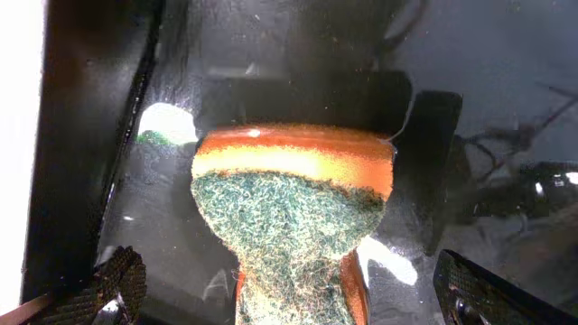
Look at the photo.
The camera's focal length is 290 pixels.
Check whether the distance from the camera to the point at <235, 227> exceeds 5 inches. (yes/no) no
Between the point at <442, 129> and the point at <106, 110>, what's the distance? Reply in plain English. The point at <442, 129> and the point at <106, 110> are 4.0 inches apart.
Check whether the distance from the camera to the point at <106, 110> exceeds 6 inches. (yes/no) no
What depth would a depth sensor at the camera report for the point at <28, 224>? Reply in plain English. Seen from the camera, the point at <28, 224> lies at a depth of 3.3 inches.
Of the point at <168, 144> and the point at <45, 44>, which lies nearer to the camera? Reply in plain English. Of the point at <168, 144> and the point at <45, 44>, the shallower in depth is the point at <45, 44>.
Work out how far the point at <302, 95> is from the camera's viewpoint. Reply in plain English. The point at <302, 95> appears at a camera distance of 3.5 inches.
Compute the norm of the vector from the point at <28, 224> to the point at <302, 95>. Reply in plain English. Straight-line distance, the point at <28, 224> to the point at <302, 95>: 3.4 inches.
